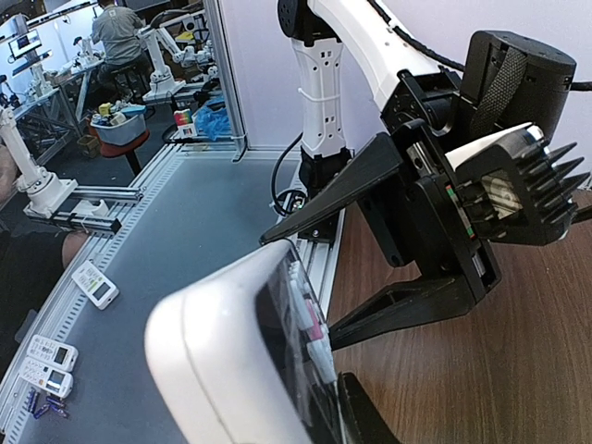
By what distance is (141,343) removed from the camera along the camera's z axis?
1.460 feet

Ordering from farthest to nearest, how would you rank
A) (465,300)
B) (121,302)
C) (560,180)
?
(121,302)
(465,300)
(560,180)

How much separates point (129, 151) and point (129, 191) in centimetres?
117.2

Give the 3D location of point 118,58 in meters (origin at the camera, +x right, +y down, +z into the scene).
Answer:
(-2.046, -1.818, 2.804)

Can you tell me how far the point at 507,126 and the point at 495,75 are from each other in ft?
0.10

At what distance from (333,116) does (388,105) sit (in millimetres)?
212

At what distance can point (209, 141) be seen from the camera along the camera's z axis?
0.90 metres

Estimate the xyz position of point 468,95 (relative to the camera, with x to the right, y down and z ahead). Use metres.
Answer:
(0.114, -0.085, 0.182)

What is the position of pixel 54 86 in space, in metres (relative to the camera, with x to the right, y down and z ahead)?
(-2.458, -1.334, 2.258)

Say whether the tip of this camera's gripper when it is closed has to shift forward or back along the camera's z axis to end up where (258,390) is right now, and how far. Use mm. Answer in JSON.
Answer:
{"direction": "back", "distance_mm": 46}

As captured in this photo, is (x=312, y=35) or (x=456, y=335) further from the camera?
(x=456, y=335)

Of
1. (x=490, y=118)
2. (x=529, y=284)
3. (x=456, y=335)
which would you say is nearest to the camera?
(x=490, y=118)

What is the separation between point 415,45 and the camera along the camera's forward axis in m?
0.24

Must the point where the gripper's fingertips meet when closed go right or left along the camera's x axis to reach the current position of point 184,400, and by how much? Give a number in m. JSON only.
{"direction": "left", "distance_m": 0.022}

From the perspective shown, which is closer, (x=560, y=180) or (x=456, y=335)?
(x=560, y=180)

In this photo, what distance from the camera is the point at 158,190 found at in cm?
75.0

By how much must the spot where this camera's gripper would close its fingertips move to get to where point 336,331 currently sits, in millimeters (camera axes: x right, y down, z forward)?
(16, 1, 59)

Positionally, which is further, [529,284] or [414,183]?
[529,284]

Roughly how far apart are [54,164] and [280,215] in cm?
338.2

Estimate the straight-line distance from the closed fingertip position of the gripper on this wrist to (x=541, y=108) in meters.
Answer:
0.18

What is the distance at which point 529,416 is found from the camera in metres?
0.29

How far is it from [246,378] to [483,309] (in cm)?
50.4

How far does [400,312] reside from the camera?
13.9 centimetres

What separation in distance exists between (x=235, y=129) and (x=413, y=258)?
27.19 inches

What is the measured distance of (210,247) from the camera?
0.59 metres

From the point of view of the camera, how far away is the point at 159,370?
1.81 inches

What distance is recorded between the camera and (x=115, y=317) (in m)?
0.48
